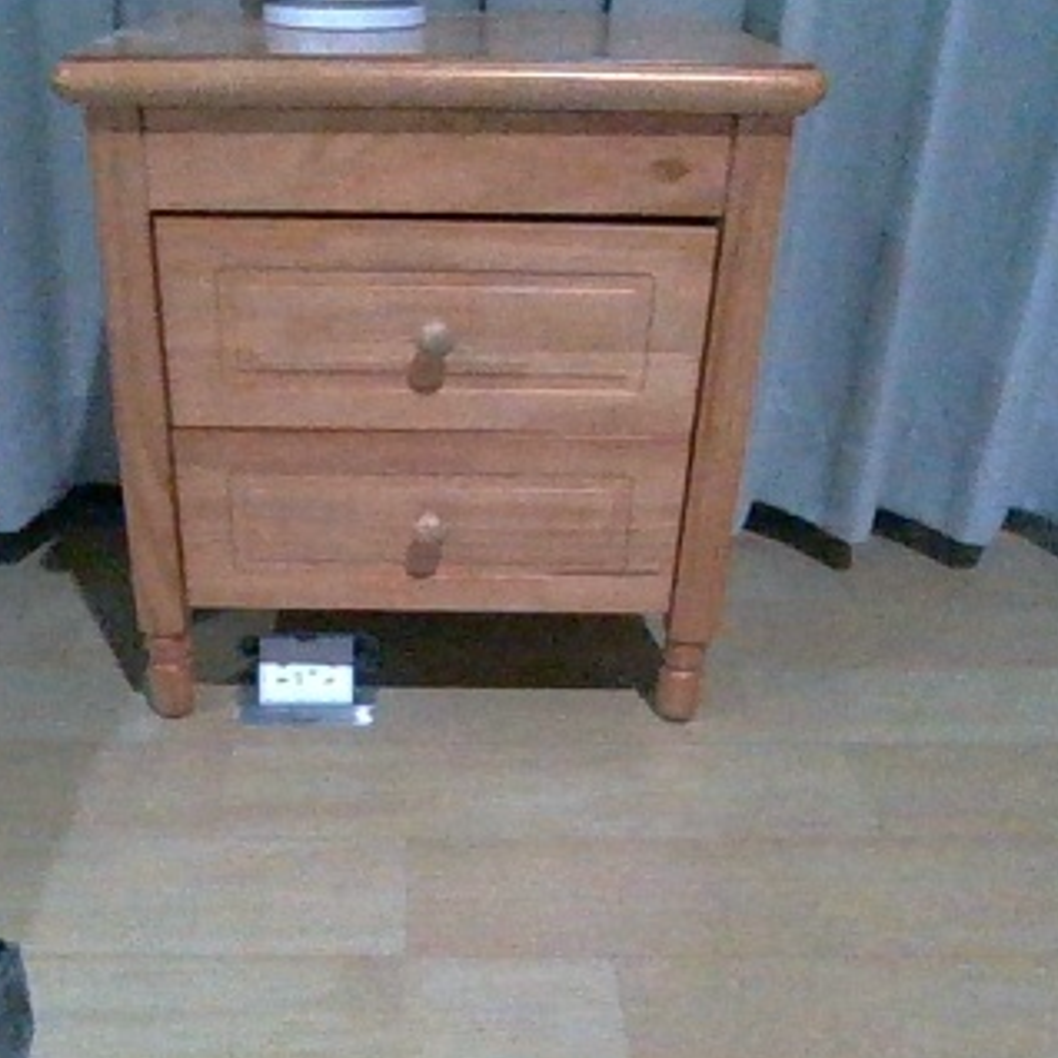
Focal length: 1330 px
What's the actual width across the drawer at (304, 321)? 0.136 metres or so.
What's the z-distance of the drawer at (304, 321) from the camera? Roughly 0.899 metres from the viewpoint.
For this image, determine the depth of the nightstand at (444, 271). It's 0.886 metres away.
